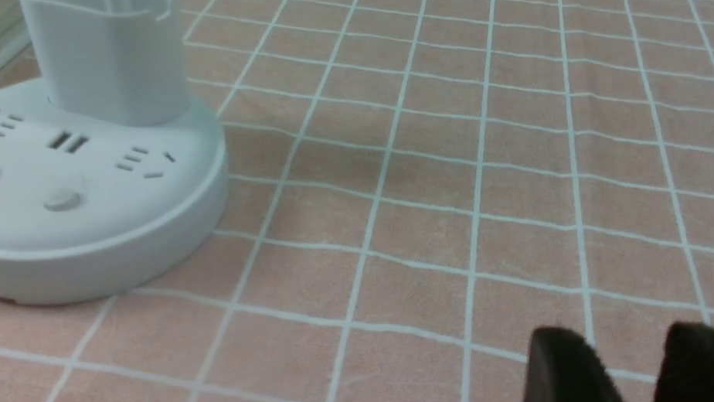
- Which is farther from the spot the photo was taken from, the spot at pixel (x=83, y=210) or the spot at pixel (x=350, y=34)?
- the spot at pixel (x=350, y=34)
- Next, the distance between the spot at pixel (x=613, y=125) and the spot at pixel (x=400, y=282). Report lengths in centimetres. A rough figure will do.
- 18 cm
- So which is further, the spot at pixel (x=452, y=340) or the spot at pixel (x=613, y=125)?
- the spot at pixel (x=613, y=125)
- Could you estimate how far the spot at pixel (x=400, y=282) is from the camera? Report lengths in centimetres. A rough figure will do.
- 30 cm
- Need to know the nearer one: the spot at pixel (x=329, y=141) or the spot at pixel (x=444, y=31).
- the spot at pixel (x=329, y=141)
- How long would a straight line from the spot at pixel (x=329, y=141) to the spot at pixel (x=83, y=210) be? Report lengths in centimetres. A rough figure will do.
- 14 cm
